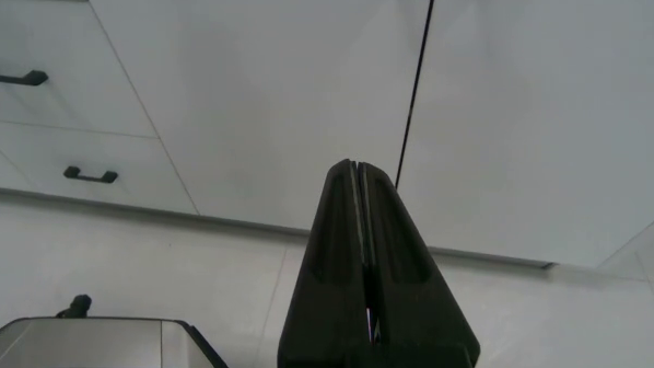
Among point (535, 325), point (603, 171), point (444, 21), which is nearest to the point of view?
point (444, 21)

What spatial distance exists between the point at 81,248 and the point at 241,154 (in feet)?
1.718

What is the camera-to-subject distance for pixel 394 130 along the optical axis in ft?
1.636

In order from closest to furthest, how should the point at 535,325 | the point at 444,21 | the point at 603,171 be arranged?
the point at 444,21 < the point at 603,171 < the point at 535,325

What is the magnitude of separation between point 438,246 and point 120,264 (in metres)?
0.693

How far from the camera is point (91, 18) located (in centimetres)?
41.8

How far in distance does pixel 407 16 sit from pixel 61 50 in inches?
17.34

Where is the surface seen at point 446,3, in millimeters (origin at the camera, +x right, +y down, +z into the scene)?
(119, -179, 350)

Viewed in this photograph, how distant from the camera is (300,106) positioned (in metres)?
0.486

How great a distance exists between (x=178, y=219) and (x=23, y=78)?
0.438 metres

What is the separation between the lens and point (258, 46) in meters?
0.419

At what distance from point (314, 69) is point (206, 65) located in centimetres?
13.9

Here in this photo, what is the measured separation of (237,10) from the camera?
0.386 m

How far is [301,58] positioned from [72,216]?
779 mm

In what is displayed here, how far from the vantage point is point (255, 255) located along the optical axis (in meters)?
0.796

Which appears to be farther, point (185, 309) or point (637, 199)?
point (185, 309)

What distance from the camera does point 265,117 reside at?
0.511 meters

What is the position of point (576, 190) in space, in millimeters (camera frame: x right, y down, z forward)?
(386, 9, 541)

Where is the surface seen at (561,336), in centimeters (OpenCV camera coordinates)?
(45.3, 29.5, 67.5)

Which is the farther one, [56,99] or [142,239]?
[142,239]

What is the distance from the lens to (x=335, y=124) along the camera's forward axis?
0.504 metres

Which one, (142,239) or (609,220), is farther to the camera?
(142,239)

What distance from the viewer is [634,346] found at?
66.2cm
